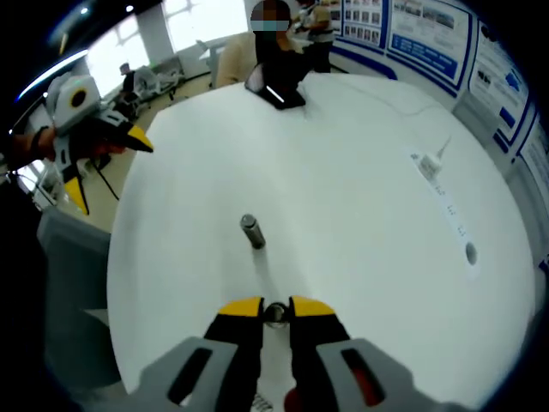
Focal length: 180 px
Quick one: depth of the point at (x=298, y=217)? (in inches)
Roughly 8.5 inches.
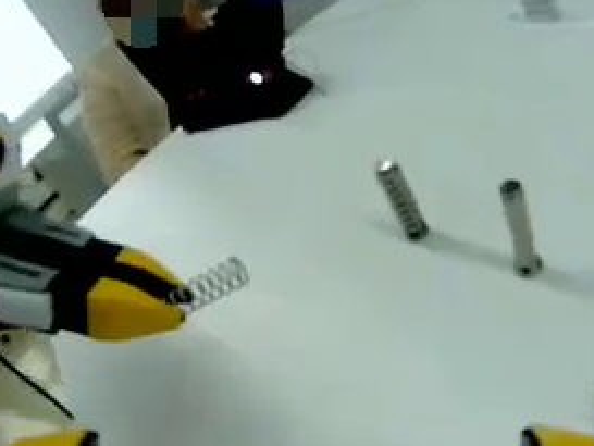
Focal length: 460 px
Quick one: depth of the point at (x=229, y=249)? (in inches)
Roughly 15.1 inches.
